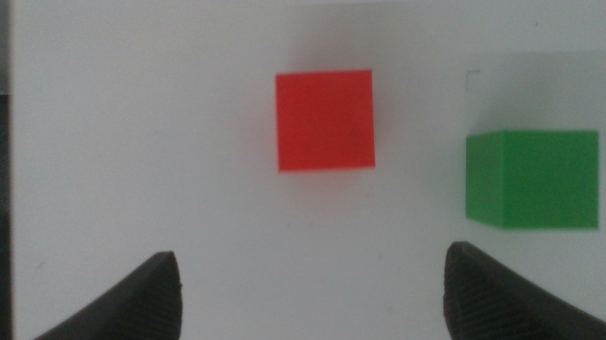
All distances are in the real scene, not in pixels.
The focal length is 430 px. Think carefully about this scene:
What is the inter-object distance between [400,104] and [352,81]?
0.067 metres

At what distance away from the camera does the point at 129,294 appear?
0.091 meters

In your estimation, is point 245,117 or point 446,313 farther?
point 245,117

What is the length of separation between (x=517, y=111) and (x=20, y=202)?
0.319m

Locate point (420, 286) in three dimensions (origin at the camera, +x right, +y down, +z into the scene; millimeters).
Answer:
(73, 73, 271)

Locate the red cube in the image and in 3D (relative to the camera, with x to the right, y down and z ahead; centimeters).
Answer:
(326, 120), at (1.2, -2.5, 21.9)

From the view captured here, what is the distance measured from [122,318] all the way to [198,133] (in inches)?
7.92

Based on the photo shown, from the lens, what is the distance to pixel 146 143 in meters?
0.277

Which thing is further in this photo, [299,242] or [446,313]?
[299,242]

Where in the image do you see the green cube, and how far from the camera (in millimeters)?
(532,177), 219 millimeters

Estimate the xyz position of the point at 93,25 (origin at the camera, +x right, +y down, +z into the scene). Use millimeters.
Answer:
(-134, -93, 281)

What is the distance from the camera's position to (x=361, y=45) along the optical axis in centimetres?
27.6

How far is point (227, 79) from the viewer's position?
277 mm

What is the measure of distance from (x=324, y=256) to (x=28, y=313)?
19.1cm

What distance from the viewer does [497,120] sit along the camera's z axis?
27.4cm

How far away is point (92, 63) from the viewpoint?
28.0cm

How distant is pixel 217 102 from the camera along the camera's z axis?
0.909ft

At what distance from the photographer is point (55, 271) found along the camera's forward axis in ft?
0.905
